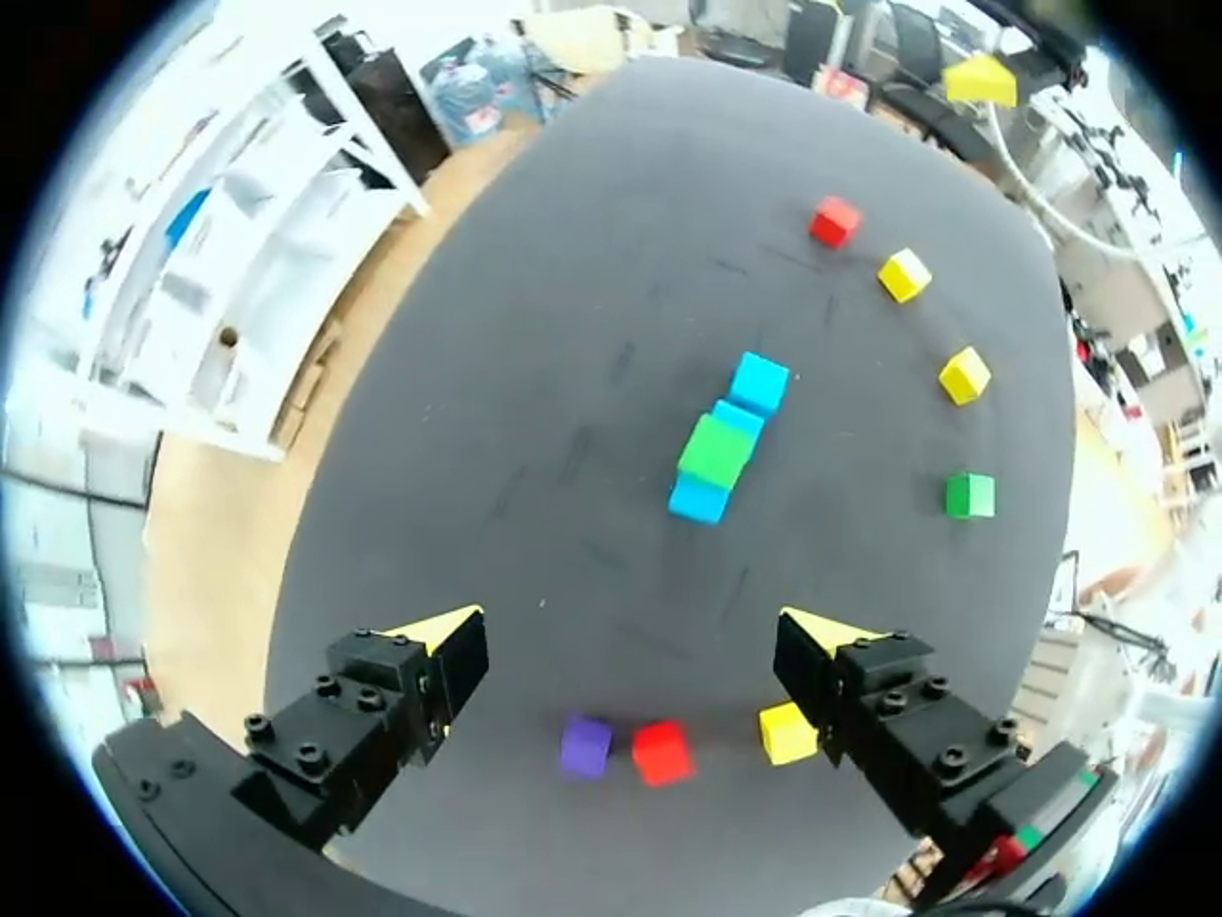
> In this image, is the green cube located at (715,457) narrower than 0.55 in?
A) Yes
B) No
B
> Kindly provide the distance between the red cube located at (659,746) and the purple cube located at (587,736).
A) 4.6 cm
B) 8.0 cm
A
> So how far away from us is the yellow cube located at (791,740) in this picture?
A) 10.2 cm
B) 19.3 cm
B
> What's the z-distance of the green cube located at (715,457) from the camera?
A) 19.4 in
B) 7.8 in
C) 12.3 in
B
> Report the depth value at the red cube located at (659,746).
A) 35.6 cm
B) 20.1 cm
B
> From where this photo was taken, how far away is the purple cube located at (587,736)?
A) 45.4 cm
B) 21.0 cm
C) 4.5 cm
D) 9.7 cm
B
